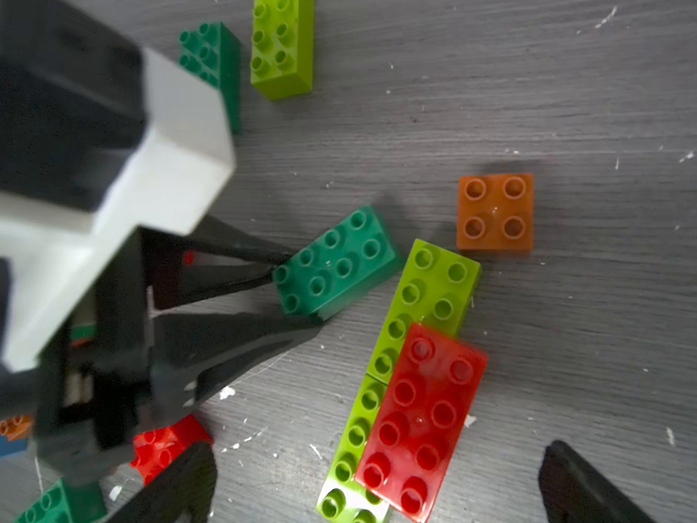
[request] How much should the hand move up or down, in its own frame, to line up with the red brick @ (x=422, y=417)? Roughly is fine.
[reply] 2 centimeters down
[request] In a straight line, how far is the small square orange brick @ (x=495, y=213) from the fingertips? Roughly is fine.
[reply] 10 centimeters
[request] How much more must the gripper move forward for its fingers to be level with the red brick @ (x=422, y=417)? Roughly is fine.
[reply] 3 centimeters
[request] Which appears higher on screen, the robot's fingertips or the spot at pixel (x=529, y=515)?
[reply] the robot's fingertips
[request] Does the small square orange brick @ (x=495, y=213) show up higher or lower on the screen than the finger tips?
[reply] higher
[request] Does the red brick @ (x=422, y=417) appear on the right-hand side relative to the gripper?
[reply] yes
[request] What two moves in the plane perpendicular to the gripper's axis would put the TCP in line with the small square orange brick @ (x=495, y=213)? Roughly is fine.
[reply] 5 centimeters right / 3 centimeters up
